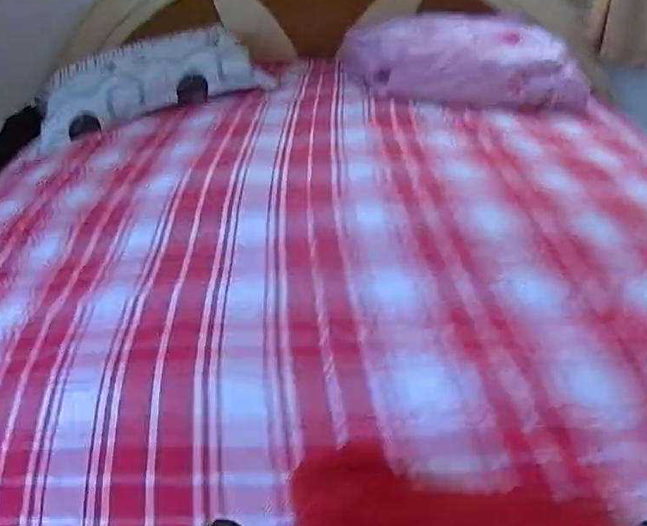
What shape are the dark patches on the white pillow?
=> They are roundish.
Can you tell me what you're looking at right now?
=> I see a bed with a red, pink and white checked cover, two pillows by a wooden headboard, and a blurry bright red object at the near edge.
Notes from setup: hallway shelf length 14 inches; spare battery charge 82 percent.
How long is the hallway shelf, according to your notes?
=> 14 inches
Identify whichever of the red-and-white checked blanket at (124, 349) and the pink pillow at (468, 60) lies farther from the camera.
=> That would be the pink pillow.
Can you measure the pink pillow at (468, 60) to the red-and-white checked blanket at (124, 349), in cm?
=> Somewhere around 91.7 cm.
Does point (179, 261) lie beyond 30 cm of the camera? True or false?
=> true
